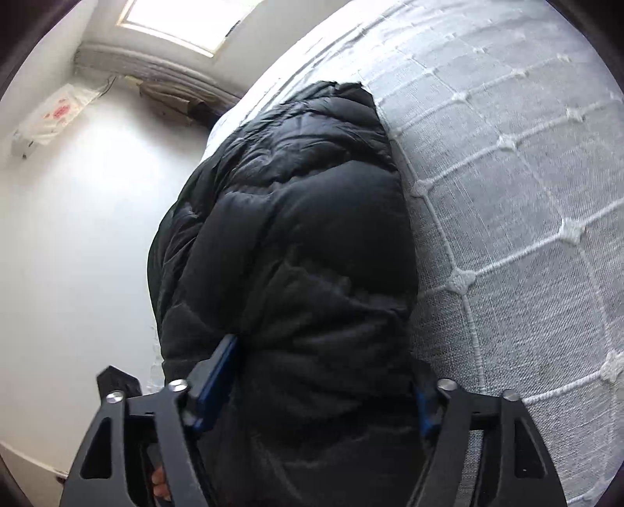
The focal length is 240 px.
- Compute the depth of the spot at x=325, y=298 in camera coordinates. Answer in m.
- Around 0.094 m.
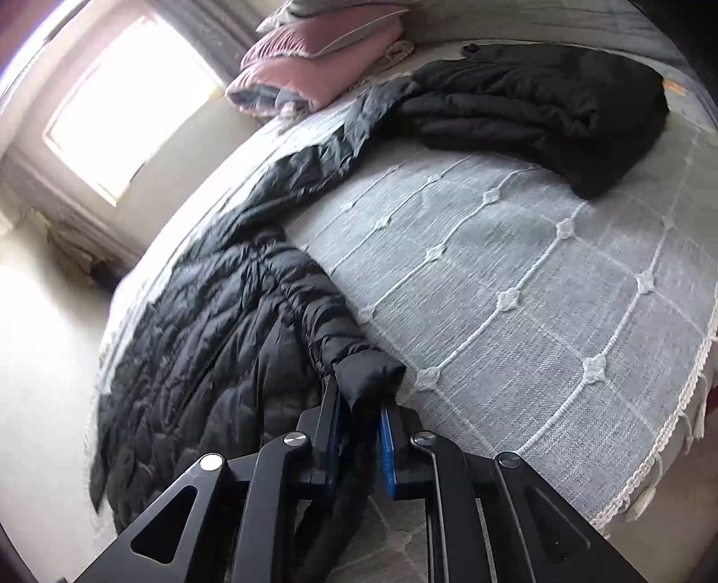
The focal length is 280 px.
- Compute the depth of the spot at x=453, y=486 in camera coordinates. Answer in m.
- Around 0.057 m.
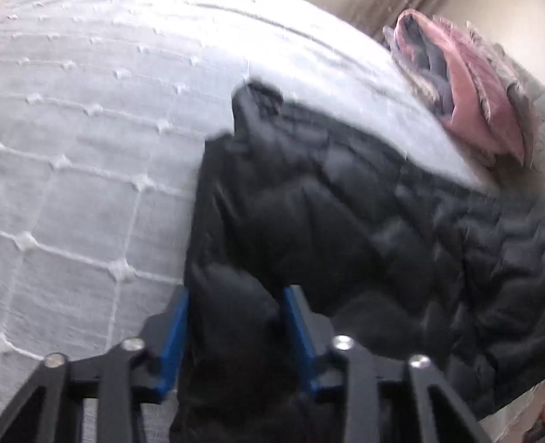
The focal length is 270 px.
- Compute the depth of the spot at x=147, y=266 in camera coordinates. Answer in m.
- Around 0.165 m.
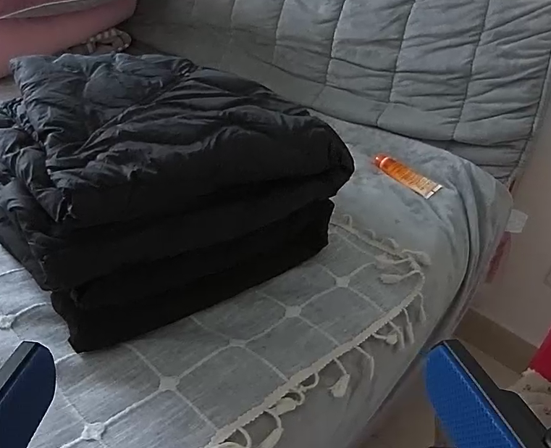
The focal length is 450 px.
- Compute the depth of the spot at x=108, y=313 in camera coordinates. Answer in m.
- Around 0.333 m.
